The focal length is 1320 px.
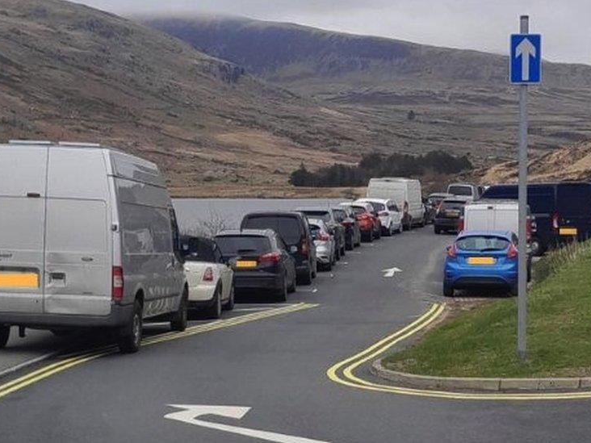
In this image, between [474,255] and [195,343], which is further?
[474,255]

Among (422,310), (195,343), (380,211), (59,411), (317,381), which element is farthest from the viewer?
(380,211)

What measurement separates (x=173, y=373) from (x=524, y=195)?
14.7 feet

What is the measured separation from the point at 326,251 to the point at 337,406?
23.1 m

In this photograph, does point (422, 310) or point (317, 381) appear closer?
point (317, 381)

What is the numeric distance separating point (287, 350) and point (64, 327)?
3.01 meters

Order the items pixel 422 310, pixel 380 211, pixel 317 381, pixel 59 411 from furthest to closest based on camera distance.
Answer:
1. pixel 380 211
2. pixel 422 310
3. pixel 317 381
4. pixel 59 411

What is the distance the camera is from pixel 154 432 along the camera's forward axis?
11.0 m

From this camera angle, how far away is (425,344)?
16971 millimetres

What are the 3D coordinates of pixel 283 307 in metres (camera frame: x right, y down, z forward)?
(-0.23, 1.67, 25.75)

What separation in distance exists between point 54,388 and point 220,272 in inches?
376

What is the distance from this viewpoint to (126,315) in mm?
16816

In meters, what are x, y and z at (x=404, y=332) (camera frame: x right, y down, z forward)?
(1.68, 1.72, 20.33)

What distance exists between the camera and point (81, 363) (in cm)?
1629

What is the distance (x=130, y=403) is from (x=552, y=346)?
5214 mm

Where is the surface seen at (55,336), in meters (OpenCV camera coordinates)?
(-3.56, 1.71, 19.55)

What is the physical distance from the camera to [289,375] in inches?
591

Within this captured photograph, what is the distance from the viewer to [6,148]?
667 inches

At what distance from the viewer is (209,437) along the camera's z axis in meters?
10.8

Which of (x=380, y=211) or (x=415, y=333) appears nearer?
(x=415, y=333)

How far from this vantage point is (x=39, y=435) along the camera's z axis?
10886 mm

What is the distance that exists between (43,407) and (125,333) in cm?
455

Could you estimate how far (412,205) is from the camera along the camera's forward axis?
2270 inches
